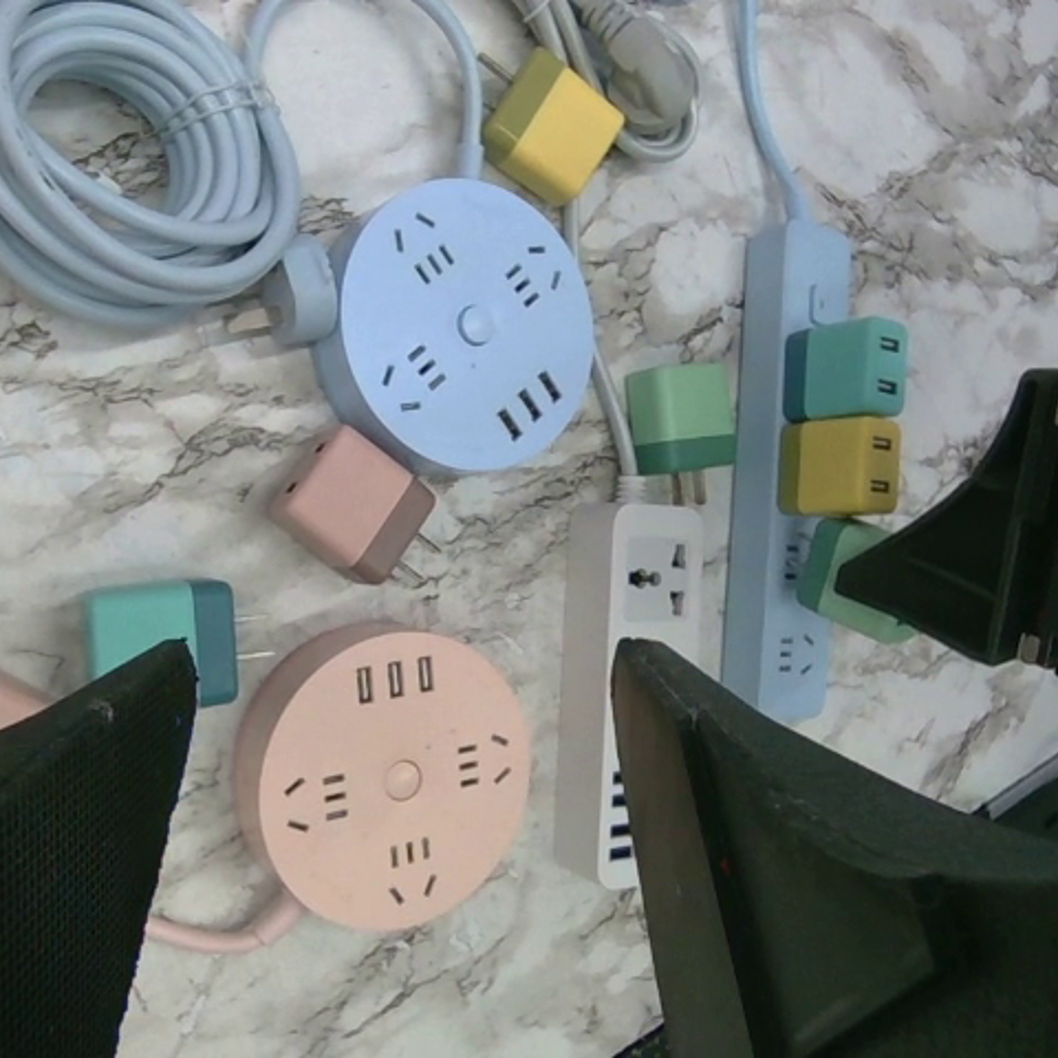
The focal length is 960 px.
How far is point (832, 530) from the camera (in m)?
0.41
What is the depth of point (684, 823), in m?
0.11
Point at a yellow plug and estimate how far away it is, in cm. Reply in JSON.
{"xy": [554, 122], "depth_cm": 36.5}
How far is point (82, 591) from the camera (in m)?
0.32
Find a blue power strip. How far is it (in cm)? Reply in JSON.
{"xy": [774, 660], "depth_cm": 43.4}
